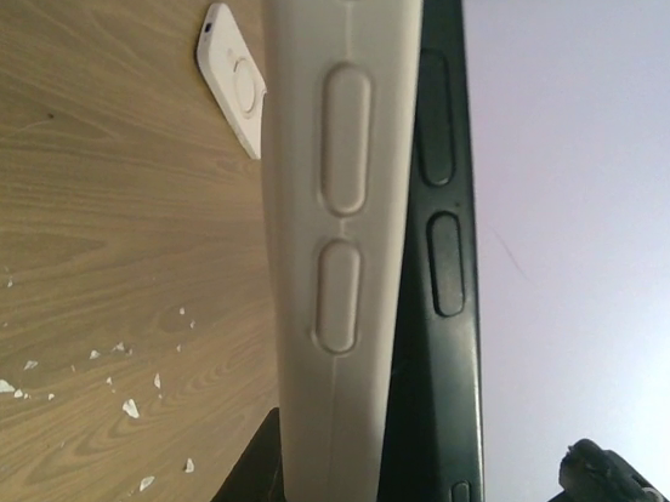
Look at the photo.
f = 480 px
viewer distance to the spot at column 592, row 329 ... 70.7 cm
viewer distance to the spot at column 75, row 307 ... 28.6 cm
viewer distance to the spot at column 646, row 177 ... 68.1 cm
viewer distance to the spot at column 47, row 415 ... 26.9 cm
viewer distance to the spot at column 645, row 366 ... 69.1 cm
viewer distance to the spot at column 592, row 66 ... 69.1 cm
